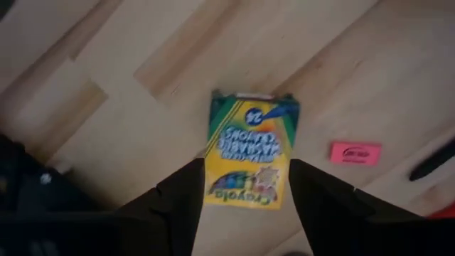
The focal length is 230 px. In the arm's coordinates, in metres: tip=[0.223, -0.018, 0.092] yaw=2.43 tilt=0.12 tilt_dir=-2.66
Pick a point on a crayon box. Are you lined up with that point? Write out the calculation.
Crayon box: pixel (250, 151)
Going straight down, the gripper lands at: (237, 130)
Error right in the picture ≈ 0.011 m
Error up in the picture ≈ -0.019 m
Picture right, in the arm's axes = (cos(yaw), sin(yaw)) = (cos(2.43), sin(2.43)) = (-0.757, 0.653)
Picture up, in the arm's axes = (-sin(yaw), cos(yaw)) = (-0.653, -0.757)
Move = error right × picture right + error up × picture up = 0.011 × (-0.757, 0.653) + (-0.019) × (-0.653, -0.757) = (0.004, 0.022) m
Goal = tip + move = (0.223, -0.018) + (0.004, 0.022) = (0.227, 0.004) m
Distance to move = √(0.004² + 0.022²) = 0.022 m
Lined up (within 0.02 m)? 0.022 ≥ 0.02, so no
